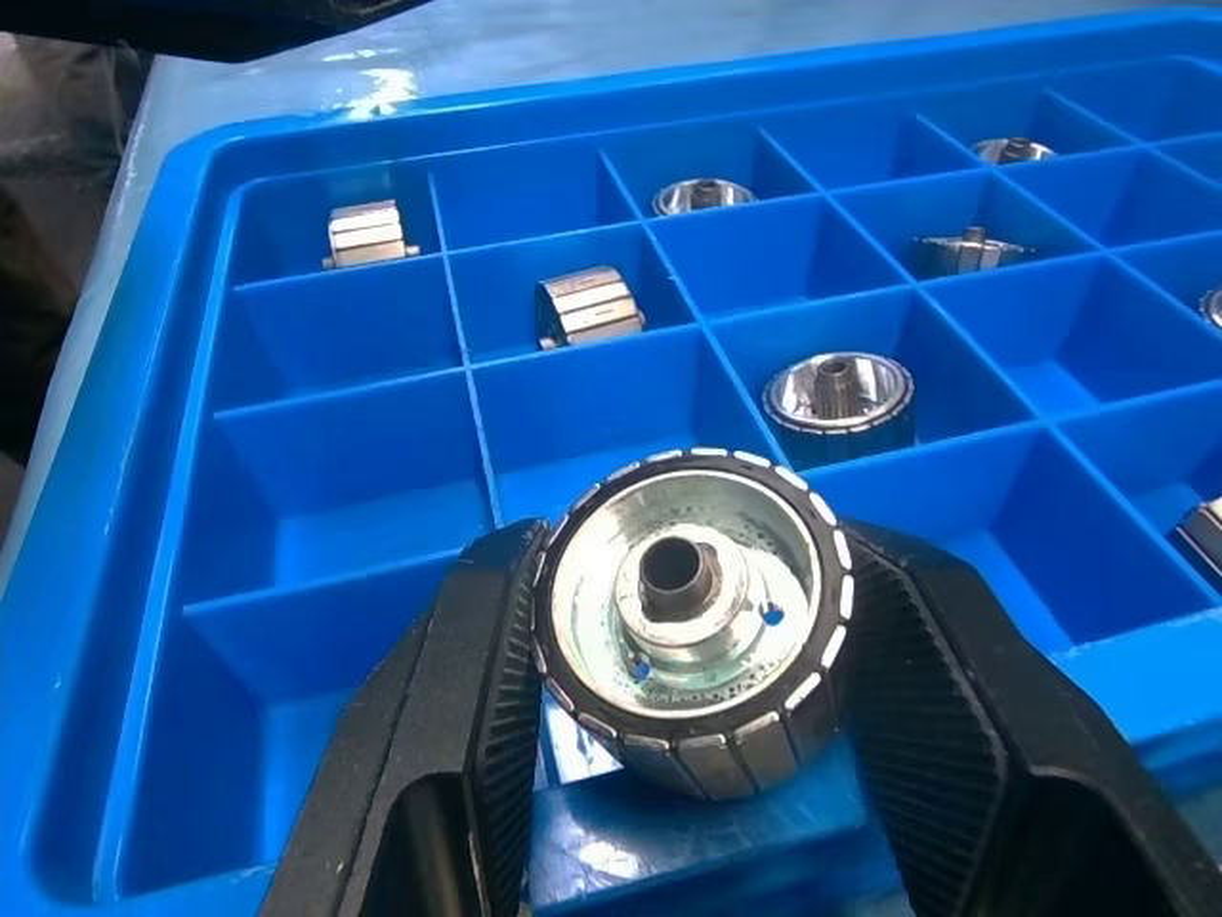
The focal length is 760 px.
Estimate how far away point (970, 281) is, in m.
0.181
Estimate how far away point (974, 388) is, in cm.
16.4
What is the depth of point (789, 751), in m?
0.079
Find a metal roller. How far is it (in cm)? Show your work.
Pixel: (694, 614)
Opposite edges: (537, 598), (847, 642)
Size in pixels = √((847 - 537)² + (642 - 598)²) = 313 px
True size ≈ 3.4 cm
Depth = focal length · true size / size in pixels = 760 · 3.4 / 313 = 8.3 cm
